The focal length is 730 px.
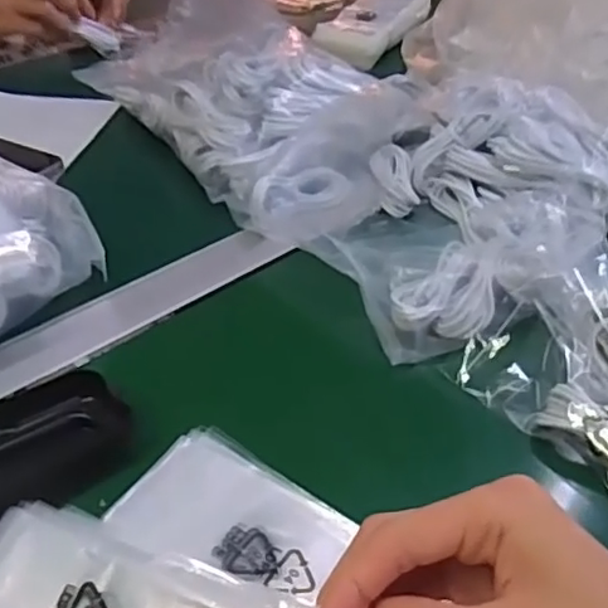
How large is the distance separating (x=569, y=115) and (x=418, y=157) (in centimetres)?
11.5

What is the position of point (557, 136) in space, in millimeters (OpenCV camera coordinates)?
(177, -116, 512)

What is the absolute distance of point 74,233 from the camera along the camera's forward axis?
0.472 meters

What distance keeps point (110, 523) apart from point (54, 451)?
6.6 cm

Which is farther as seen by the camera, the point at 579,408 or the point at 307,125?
the point at 307,125

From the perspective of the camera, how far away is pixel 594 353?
1.256ft

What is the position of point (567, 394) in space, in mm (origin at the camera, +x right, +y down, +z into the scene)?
(139, 48, 375)

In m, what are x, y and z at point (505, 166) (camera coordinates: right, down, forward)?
(0.145, -0.098, 0.528)

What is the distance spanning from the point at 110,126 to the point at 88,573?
1.636 feet

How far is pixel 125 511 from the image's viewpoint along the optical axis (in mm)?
330

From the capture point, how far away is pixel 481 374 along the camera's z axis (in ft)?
1.336

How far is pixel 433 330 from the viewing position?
17.42 inches

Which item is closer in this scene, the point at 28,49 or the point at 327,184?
the point at 327,184

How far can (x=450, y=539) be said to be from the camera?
0.231m

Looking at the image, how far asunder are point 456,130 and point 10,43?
0.679m

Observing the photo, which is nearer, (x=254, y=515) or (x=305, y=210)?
(x=254, y=515)

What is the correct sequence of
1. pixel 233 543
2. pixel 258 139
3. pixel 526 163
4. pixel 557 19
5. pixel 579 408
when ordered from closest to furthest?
pixel 233 543 < pixel 579 408 < pixel 526 163 < pixel 258 139 < pixel 557 19

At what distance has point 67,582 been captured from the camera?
30.3 centimetres

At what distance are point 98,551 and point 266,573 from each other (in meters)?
0.073

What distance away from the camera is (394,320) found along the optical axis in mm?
441

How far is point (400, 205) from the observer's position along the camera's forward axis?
541 millimetres

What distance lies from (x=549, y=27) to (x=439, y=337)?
1.111 feet

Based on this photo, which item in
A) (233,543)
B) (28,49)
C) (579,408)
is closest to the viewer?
(233,543)
